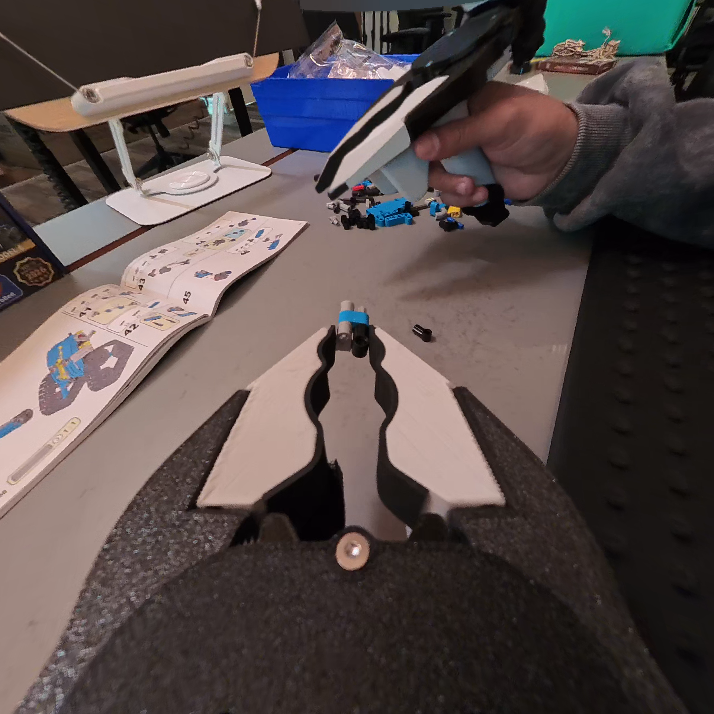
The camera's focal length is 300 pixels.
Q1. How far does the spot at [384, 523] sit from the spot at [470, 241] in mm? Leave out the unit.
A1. 293

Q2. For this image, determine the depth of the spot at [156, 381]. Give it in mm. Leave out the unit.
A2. 234

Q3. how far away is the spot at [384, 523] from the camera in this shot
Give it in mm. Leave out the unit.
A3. 161

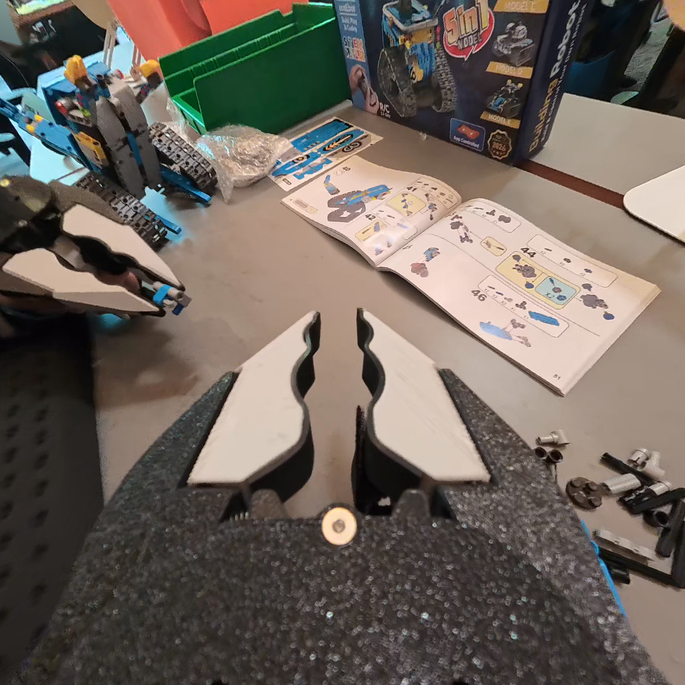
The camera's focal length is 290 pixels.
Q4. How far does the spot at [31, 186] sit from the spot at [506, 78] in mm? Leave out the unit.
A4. 420

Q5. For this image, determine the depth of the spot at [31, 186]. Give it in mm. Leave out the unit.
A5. 211

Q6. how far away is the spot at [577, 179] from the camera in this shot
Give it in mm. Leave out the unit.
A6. 304

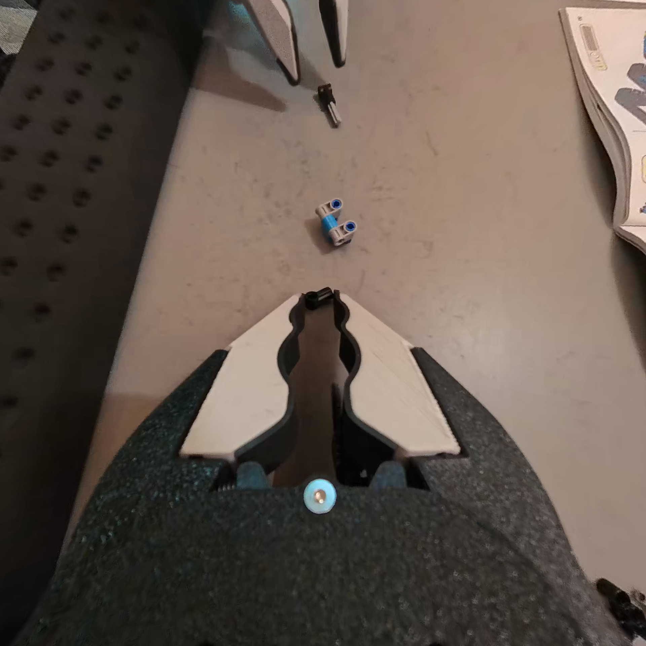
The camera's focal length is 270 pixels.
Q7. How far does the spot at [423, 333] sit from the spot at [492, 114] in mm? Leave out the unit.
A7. 165

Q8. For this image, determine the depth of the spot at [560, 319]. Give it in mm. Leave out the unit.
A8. 156

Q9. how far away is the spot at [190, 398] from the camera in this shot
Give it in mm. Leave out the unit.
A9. 76

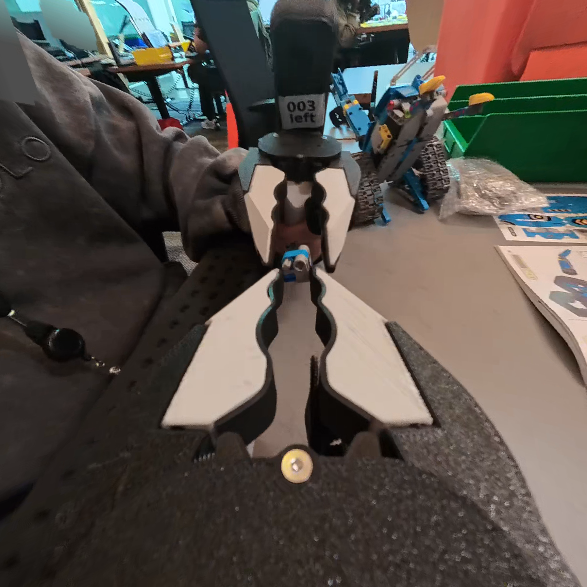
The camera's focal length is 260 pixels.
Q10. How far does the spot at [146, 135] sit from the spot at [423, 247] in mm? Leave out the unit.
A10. 392

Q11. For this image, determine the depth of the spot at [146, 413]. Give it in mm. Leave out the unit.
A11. 66

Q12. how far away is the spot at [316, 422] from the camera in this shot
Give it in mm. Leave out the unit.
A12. 202

